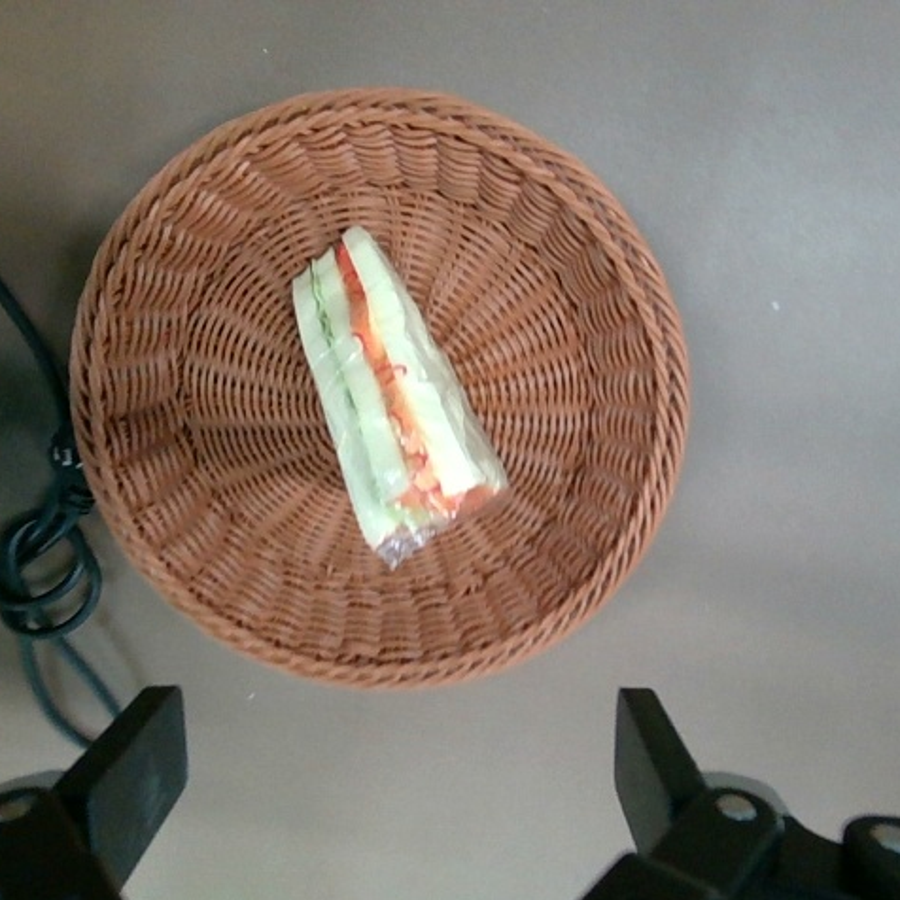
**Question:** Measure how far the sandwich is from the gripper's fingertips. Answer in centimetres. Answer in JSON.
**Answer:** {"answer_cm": 14.5}

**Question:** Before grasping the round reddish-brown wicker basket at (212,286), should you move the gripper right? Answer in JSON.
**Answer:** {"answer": false}

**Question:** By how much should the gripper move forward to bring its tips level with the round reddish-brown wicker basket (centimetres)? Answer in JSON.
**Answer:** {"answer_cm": 22.9}

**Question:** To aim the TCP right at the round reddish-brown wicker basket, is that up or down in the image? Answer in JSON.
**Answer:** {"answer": "up"}

